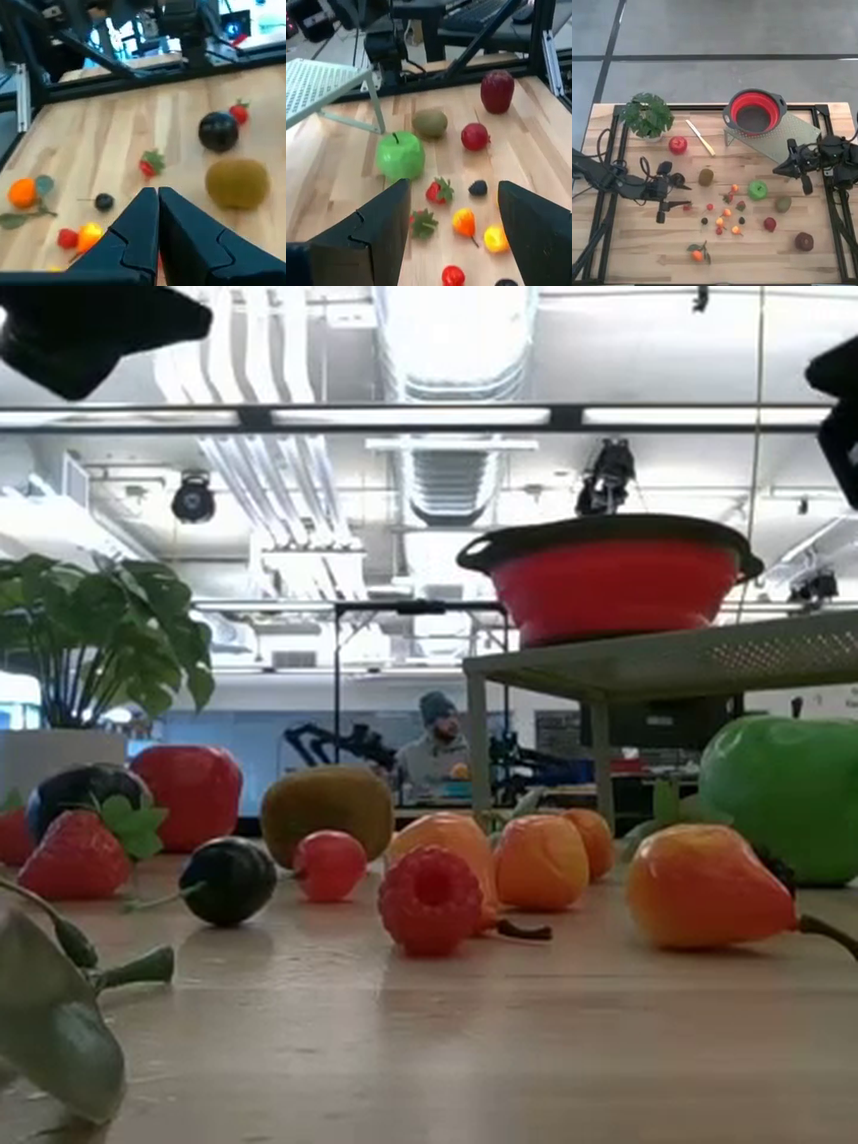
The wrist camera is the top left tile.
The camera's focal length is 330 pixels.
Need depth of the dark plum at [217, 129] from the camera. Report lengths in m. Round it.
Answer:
0.47 metres.
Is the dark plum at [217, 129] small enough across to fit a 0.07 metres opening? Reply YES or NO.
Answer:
YES.
